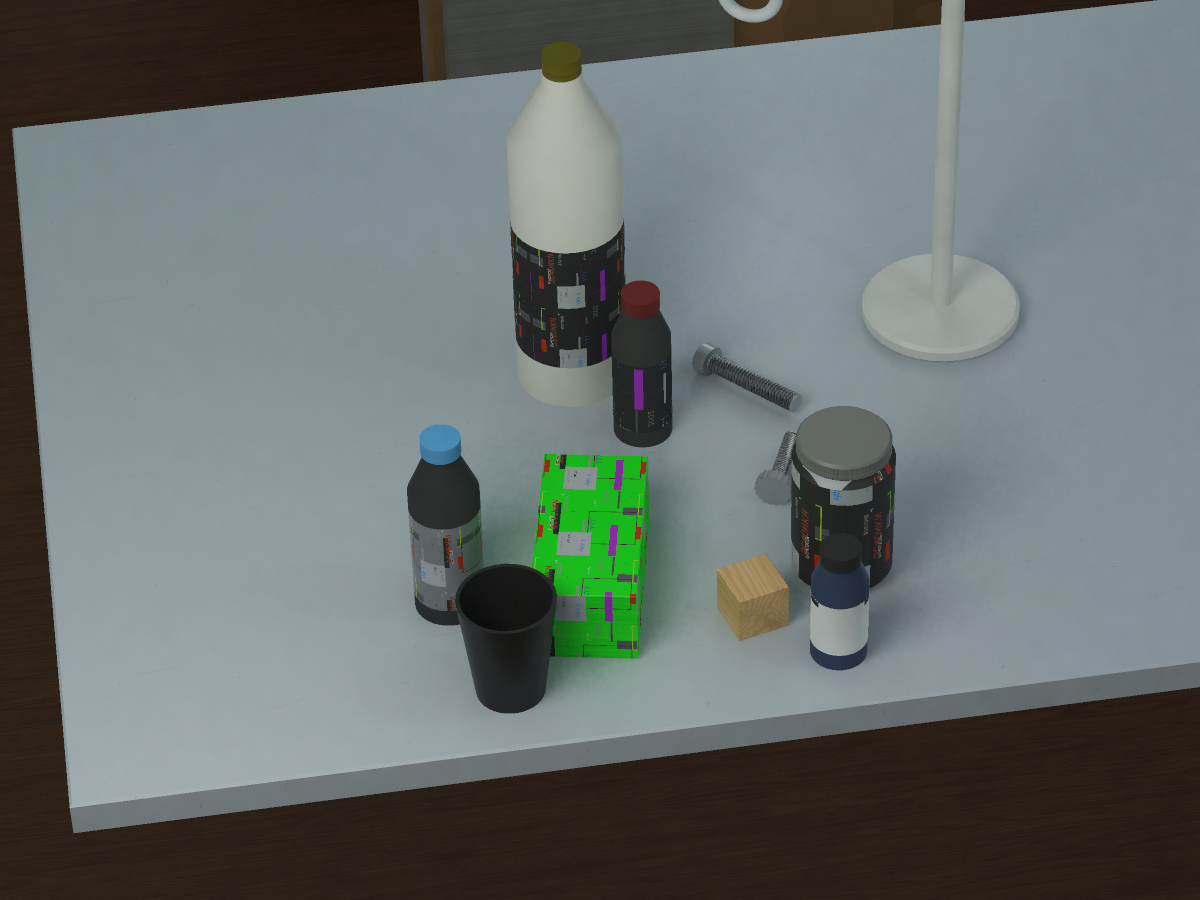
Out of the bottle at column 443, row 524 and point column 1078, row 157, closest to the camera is the bottle at column 443, row 524.
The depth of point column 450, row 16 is 452 cm.
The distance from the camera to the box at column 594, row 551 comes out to 301 cm.
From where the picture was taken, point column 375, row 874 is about 408 cm away.
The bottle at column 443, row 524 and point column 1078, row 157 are 77 cm apart.
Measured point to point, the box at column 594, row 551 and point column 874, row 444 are 22 cm apart.
